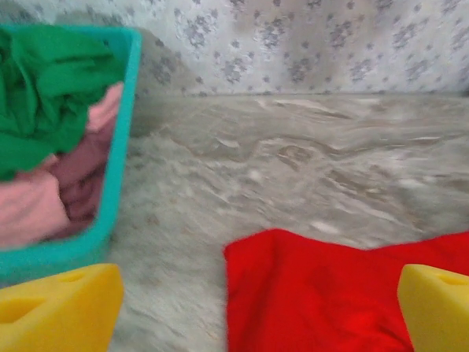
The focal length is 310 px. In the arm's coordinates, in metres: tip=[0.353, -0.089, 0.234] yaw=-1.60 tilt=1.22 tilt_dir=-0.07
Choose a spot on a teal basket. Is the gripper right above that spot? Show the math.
Teal basket: pixel (41, 260)
Going straight down, the gripper lands: below the picture
Offset right in the picture ≈ -0.136 m
Offset up in the picture ≈ 0.057 m
Picture right, in the arm's axes = (cos(yaw), sin(yaw)) = (cos(-1.60), sin(-1.60)) = (-0.029, -1.000)
Picture up, in the arm's axes = (-sin(yaw), cos(yaw)) = (1.000, -0.029)
Move = offset right × picture right + offset up × picture up = -0.136 × (-0.029, -1.000) + 0.057 × (1.000, -0.029) = (0.061, 0.134) m
Target = tip + move = (0.353, -0.089) + (0.061, 0.134) = (0.414, 0.045) m
Length of the move = √(0.061² + 0.134²) = 0.147 m
Lined up (within 0.02 m)? 0.147 ≥ 0.02, so no
